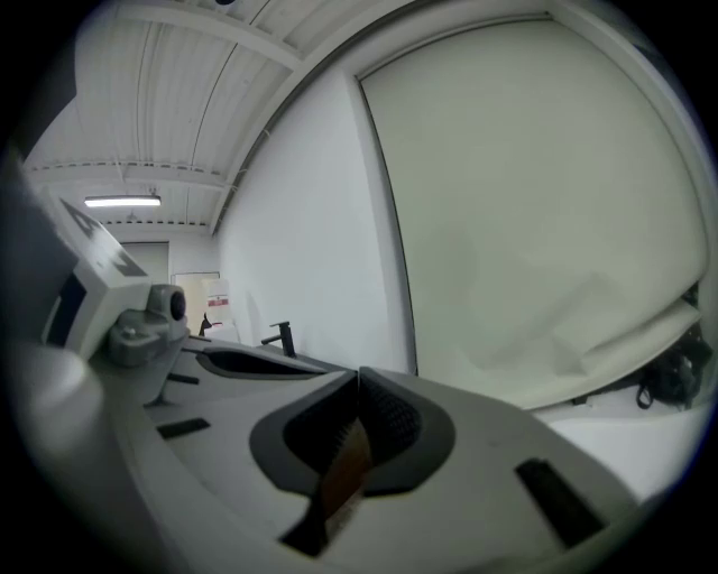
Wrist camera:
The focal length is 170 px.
The range from the camera to the spot at pixel (x=358, y=138) is 57.9 centimetres.
Subtracting the depth of the spot at pixel (x=375, y=185) from that of the spot at pixel (x=301, y=182) gives 20.6 centimetres.
The 3D distance between the spot at pixel (x=358, y=138) and the spot at pixel (x=215, y=205) comes to 301.8 centimetres.
